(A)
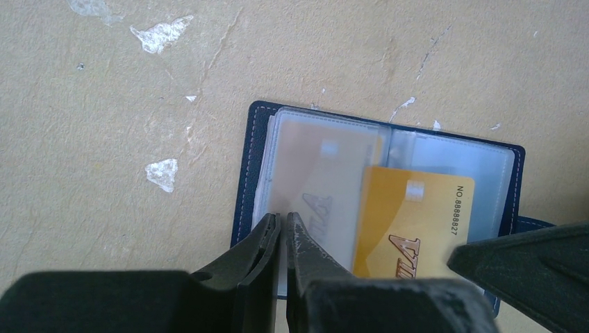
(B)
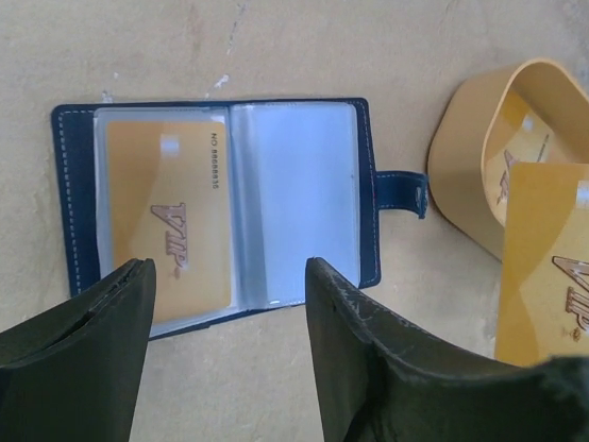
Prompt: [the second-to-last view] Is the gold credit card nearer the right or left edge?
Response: Right.

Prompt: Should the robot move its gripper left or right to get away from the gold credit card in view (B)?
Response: Right.

